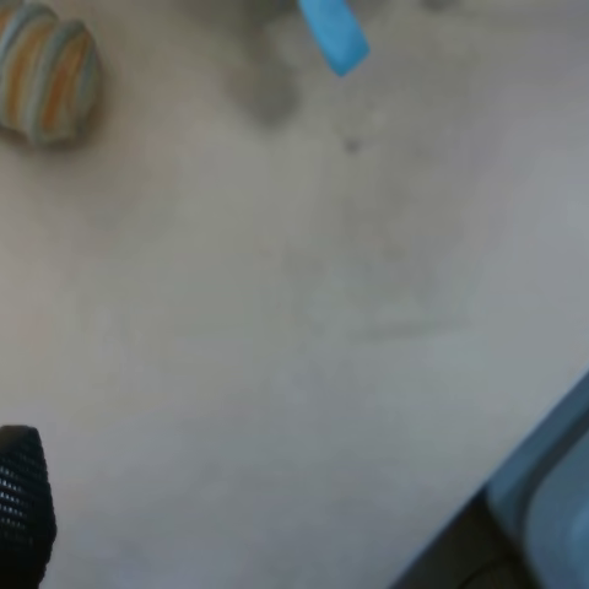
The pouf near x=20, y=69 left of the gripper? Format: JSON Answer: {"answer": true}
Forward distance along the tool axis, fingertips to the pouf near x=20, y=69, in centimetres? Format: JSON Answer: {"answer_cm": 26.6}
